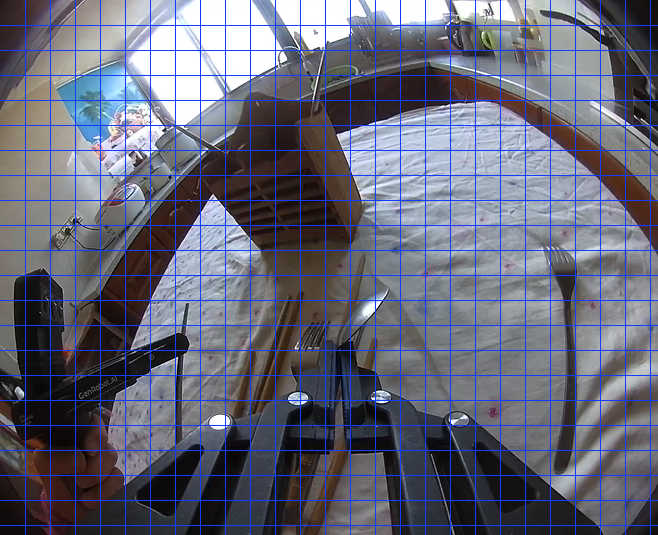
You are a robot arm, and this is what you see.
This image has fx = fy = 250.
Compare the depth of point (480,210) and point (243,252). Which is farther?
Point (243,252).

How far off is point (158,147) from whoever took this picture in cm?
About 129.2 centimeters.

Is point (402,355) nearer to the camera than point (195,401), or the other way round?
Point (402,355).

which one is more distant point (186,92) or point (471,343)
Point (186,92).

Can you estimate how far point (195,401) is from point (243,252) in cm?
About 21.5 centimeters.

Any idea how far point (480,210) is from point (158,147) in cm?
About 197.4 centimeters.

